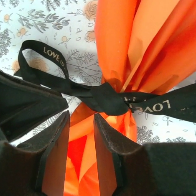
the knot at (105, 100) side-to-side offset from the jaws = 2.7 centimeters to the right
the knot at (105, 100) along-axis offset from the jaw tips = 3.5 centimeters
